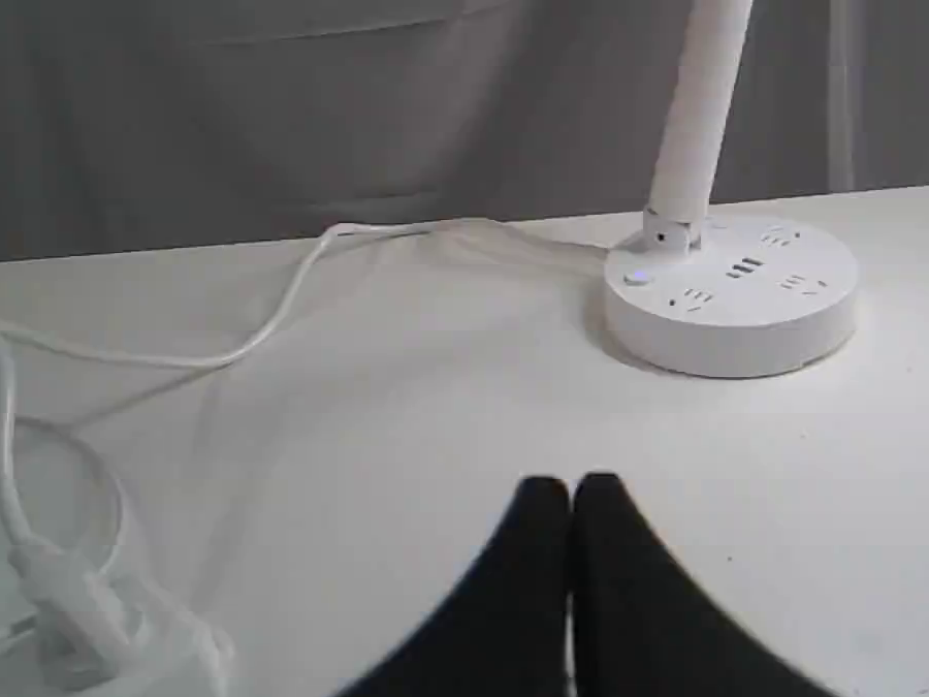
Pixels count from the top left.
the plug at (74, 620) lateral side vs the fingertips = left
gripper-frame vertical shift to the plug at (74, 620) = 13 centimeters down
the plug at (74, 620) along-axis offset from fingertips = 16 centimeters
